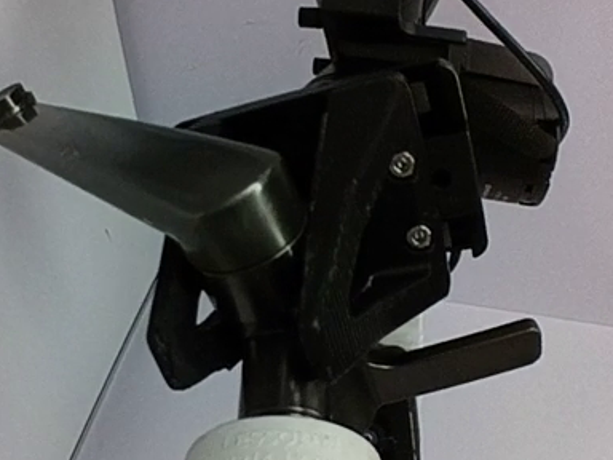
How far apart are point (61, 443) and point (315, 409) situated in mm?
694

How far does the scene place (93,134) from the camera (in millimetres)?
157

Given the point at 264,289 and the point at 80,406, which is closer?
the point at 264,289

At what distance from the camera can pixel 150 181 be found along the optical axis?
11.8cm

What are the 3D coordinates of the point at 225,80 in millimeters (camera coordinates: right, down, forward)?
(-111, -211, 751)

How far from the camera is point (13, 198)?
1.712 ft

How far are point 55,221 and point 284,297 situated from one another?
1.905ft

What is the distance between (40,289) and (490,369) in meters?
0.576

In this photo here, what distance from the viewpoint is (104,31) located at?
2.151 ft

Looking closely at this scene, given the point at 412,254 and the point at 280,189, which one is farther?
the point at 412,254

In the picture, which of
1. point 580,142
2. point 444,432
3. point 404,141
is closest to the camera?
point 404,141

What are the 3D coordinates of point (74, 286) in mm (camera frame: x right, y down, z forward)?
(-300, 72, 666)

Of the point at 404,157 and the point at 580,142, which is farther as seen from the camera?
the point at 580,142

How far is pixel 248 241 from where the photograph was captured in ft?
0.336

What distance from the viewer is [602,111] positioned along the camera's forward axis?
66.2 centimetres

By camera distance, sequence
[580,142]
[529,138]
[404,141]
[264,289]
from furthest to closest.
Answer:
1. [580,142]
2. [529,138]
3. [404,141]
4. [264,289]

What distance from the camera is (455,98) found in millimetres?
155

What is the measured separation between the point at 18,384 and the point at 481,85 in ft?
1.861

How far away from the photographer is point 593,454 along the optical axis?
2.451 feet

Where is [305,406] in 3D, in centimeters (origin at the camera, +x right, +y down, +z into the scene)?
(0.0, 3.3, 10.0)

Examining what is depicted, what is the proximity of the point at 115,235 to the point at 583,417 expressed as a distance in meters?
0.796

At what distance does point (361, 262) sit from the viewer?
0.492 ft

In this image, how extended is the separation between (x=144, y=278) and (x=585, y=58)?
0.746m
